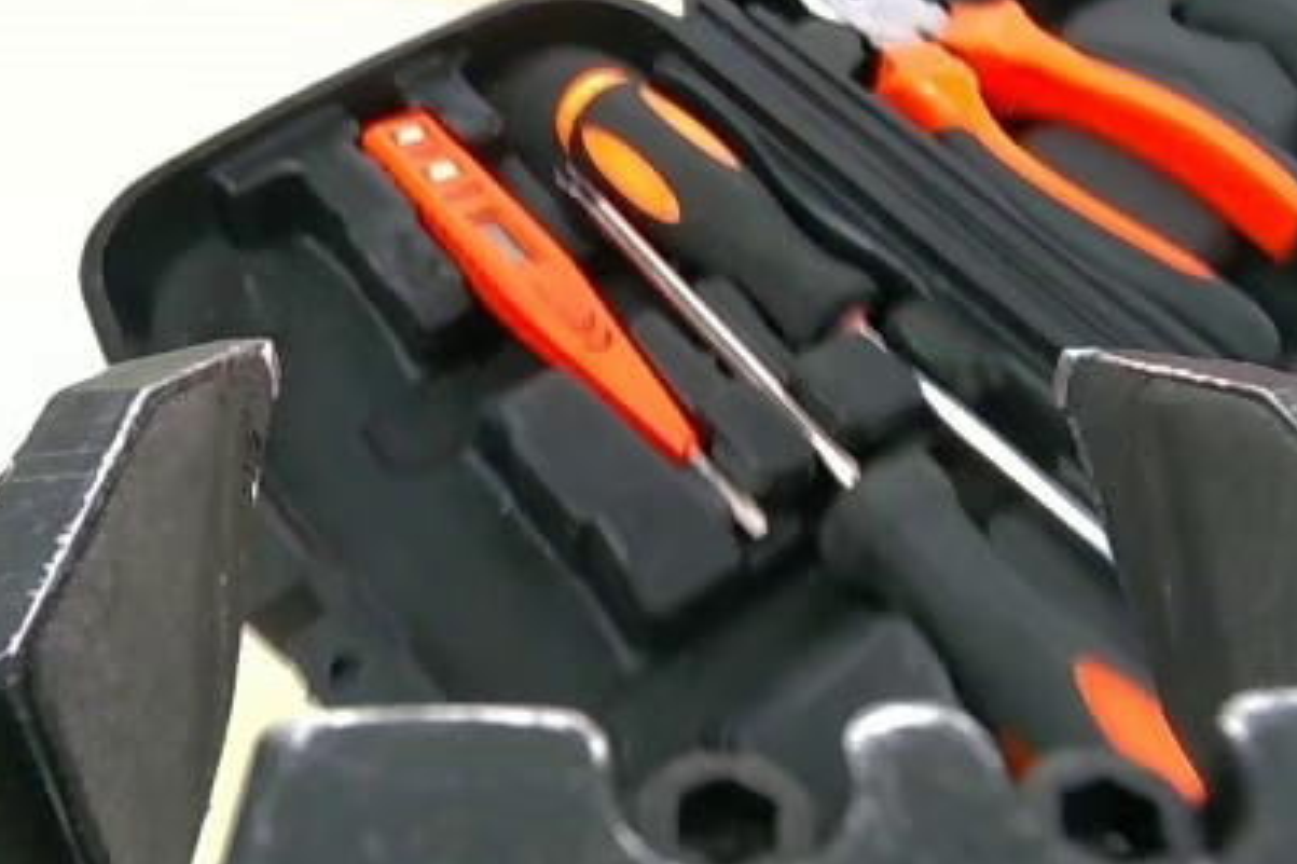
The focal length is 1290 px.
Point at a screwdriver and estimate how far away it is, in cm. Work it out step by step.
Location: (519, 270)
Edges: (539, 355), (599, 297)
Apparent size = sqrt((599 - 539)^2 + (355 - 297)^2) = 83 px
Physical size: about 1.6 cm
Depth = focal length * physical size / apparent size = 1290 * 1.6 / 83 = 24.9 cm
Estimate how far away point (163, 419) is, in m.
0.078
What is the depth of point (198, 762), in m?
0.080
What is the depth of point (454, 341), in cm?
25.1
